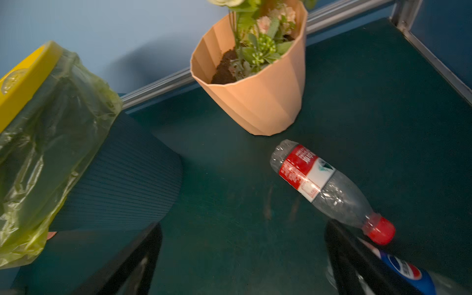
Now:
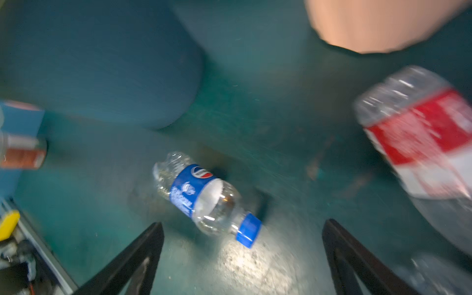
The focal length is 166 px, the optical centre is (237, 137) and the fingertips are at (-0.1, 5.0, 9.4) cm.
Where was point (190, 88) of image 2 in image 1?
[176, 185]
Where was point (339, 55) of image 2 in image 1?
[261, 139]
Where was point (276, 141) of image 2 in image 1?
[241, 201]
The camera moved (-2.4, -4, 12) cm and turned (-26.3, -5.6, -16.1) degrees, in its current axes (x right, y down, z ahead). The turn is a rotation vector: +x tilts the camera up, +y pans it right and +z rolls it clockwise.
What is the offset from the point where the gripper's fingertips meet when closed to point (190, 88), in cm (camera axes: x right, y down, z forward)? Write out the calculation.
Match in image 1: (176, 185)
Lens distortion: small
Corrected for the turn = (176, 185) rotated by (26.3, 5.6, 16.1) degrees = (194, 92)
Disparity in x = 194 - 190 = 4 px, too small to triangulate
Depth ≈ 27.9 cm
Right of the camera ≈ -7.9 cm
Down from the camera ≈ -7.7 cm
From the fingertips = (right, down, depth) - fingertips = (-7.9, -7.7, 27.9) - (-0.1, 5.0, 9.4) = (-7.8, -12.7, 18.5) cm
Is that point where the fingertips would close? no
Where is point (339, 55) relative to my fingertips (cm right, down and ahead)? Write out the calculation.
Match in image 1: (261, 139)
Lens distortion: small
Corrected for the turn = (261, 139) rotated by (26.3, 5.6, 16.1) degrees = (291, 68)
Disparity in x = 291 - 339 = -48 px
Pixels from centre = 291 - 237 = 54 px
Depth = (focal length · move right - pixels from centre · move ahead) / disparity = (166 · (-2.4) - 54 · 12) / (-48) = (-398.4 - 648) / (-48) = -1046.4 / (-48) = 21.8 cm
Right of the camera ≈ 13.4 cm
Down from the camera ≈ -10.1 cm
From the fingertips = (right, down, depth) - fingertips = (13.4, -10.1, 21.8) - (-0.1, 5.0, 9.4) = (13.5, -15.1, 12.4) cm
Is that point where the fingertips would close? no
